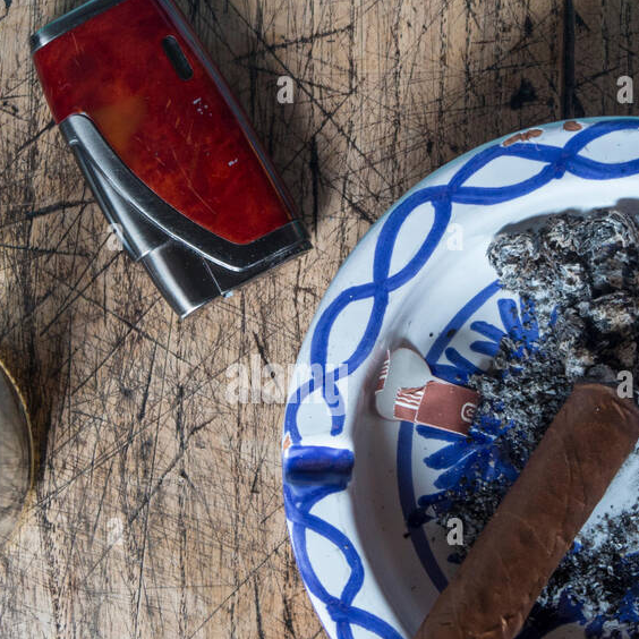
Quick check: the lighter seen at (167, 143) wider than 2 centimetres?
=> Yes.
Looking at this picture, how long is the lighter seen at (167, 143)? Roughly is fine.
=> The longest visible dimension of the lighter seen at (167, 143) is 7 centimetres.
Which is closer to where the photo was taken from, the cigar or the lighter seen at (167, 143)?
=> The nearer to the camera, of the cigar and the lighter seen at (167, 143), is the cigar.
